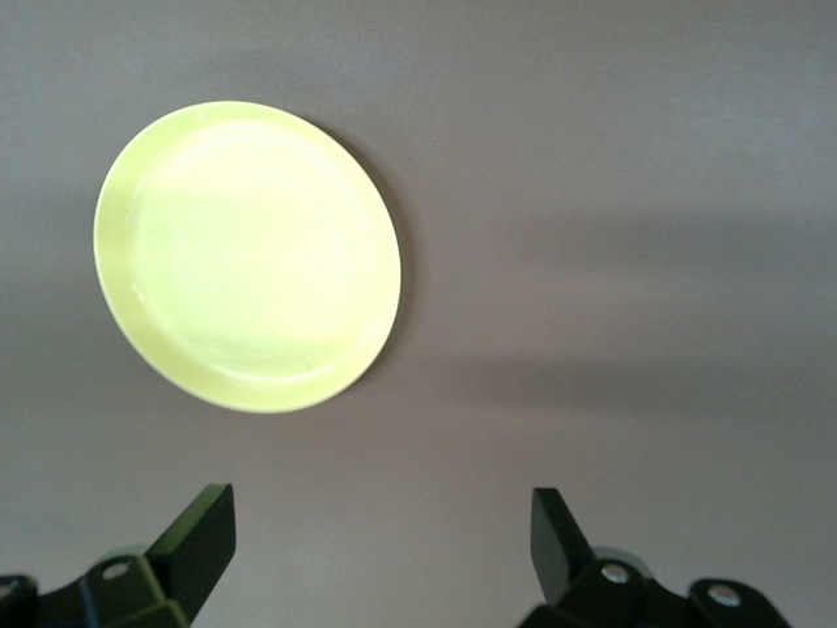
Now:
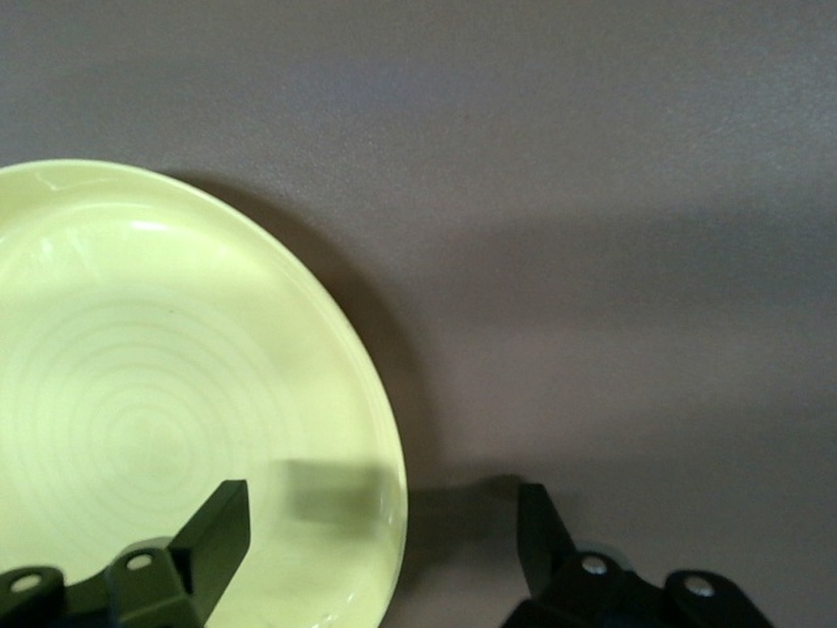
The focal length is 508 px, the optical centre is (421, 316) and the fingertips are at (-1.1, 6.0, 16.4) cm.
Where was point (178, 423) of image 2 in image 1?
[276, 249]
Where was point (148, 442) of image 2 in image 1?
[256, 261]
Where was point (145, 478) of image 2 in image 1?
[253, 279]
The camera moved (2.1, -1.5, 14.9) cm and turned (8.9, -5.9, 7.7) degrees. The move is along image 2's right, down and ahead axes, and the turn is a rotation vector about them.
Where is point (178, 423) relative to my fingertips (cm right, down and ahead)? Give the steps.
Match in image 1: (276, 249)
Lens distortion: small
With the camera's turn undone = (276, 249) rotated by (-8.9, 5.9, -7.7) degrees = (330, 345)
Parallax in x = 330 − 178 = 152 px
Pixels from centre = 330 − 421 = -91 px
Depth = (focal length × move right − pixels from centre × move ahead) / parallax = (508 × 2.1 − (-91) × 14.9) / 152 = (1066.8 − (-1355.9)) / 152 = 2422.7 / 152 = 15.9 cm
Right of the camera = (x − centre x) × depth / focal length = (178 − 421) × 15.9 / 508 = -7.6 cm
Down from the camera = (y − centre y) × depth / focal length = (423 − 316) × 15.9 / 508 = 3.3 cm
From the fingertips = (right, down, depth) − fingertips = (-7.6, 3.3, 15.9) − (-1.1, 6.0, 16.4) = (-6.5, -2.7, -0.5) cm
Would the fingertips close on that exact spot? no
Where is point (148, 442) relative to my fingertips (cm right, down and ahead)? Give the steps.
Match in image 1: (256, 261)
Lens distortion: small
With the camera's turn undone = (256, 261) rotated by (-8.9, 5.9, -7.7) degrees = (312, 359)
Parallax in x = 312 − 148 = 164 px
Pixels from centre = 312 − 421 = -109 px
Depth = (focal length × move right − pixels from centre × move ahead) / parallax = (508 × 2.1 − (-109) × 14.9) / 164 = (1066.8 − (-1624.1)) / 164 = 2690.9 / 164 = 16.4 cm
Right of the camera = (x − centre x) × depth / focal length = (148 − 421) × 16.4 / 508 = -8.8 cm
Down from the camera = (y − centre y) × depth / focal length = (442 − 316) × 16.4 / 508 = 4.1 cm
From the fingertips = (right, down, depth) − fingertips = (-8.8, 4.1, 16.4) − (-1.1, 6.0, 16.4) = (-7.7, -1.9, 0.0) cm
Would the fingertips close on that exact spot? no
